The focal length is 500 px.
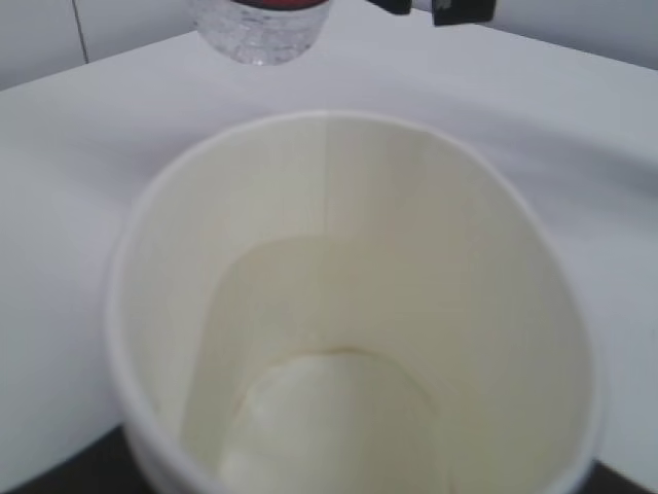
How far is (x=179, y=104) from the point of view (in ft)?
1.213

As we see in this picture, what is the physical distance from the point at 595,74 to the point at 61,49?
1.628ft

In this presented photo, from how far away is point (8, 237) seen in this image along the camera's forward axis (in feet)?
0.789

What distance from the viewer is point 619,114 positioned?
43.9cm

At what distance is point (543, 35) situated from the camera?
61.9 cm

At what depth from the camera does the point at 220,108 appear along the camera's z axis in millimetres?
372

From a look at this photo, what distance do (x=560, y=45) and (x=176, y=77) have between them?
46.0 cm

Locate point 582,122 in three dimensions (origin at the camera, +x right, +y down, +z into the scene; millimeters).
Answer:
(207, -87, 416)

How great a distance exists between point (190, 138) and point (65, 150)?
7.3 centimetres

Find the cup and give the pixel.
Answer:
(350, 310)

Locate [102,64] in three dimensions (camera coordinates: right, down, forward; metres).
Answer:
(-0.184, -0.134, 0.413)

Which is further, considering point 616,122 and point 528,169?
point 616,122

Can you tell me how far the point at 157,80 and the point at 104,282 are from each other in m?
0.226

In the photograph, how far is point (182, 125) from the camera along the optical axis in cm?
34.6

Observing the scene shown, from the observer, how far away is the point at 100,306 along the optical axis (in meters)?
0.213

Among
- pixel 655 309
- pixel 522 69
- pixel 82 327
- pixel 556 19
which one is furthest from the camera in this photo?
pixel 556 19

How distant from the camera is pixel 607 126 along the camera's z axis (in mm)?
416

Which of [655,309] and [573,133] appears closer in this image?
[655,309]
